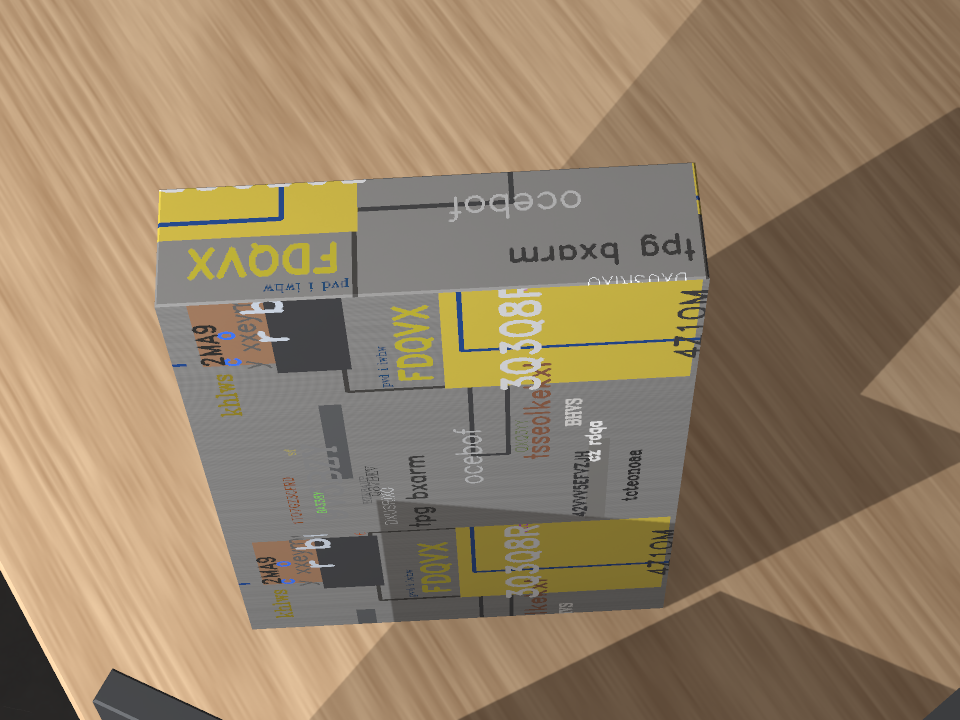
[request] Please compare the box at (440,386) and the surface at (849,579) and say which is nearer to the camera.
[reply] the box at (440,386)
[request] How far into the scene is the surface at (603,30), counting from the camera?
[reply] 114.7cm
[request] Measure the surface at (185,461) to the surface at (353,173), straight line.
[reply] 19.2cm
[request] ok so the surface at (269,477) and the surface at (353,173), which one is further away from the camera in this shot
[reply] the surface at (353,173)
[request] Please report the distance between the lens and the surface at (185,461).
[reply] 101.3cm
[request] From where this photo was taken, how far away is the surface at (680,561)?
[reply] 98.0cm
